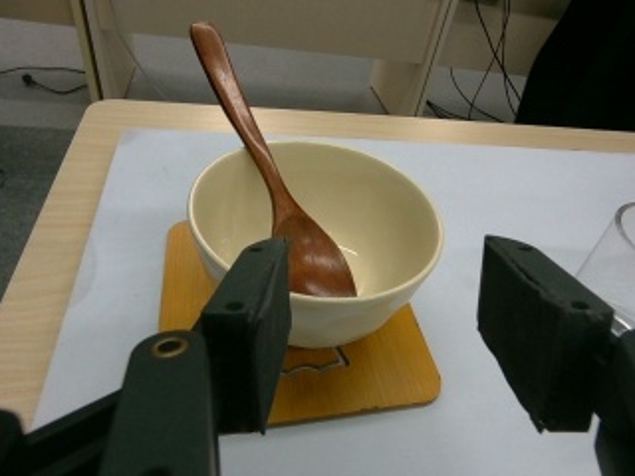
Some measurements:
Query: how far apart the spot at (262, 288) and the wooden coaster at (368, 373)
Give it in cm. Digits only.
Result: 15.2
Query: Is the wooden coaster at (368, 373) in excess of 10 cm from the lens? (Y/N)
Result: Y
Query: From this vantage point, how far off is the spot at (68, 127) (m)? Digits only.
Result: 1.569
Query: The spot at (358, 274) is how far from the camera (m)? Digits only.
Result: 0.255
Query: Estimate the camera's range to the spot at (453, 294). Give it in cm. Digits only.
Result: 27.1
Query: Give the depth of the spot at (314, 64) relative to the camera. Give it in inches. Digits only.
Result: 95.4
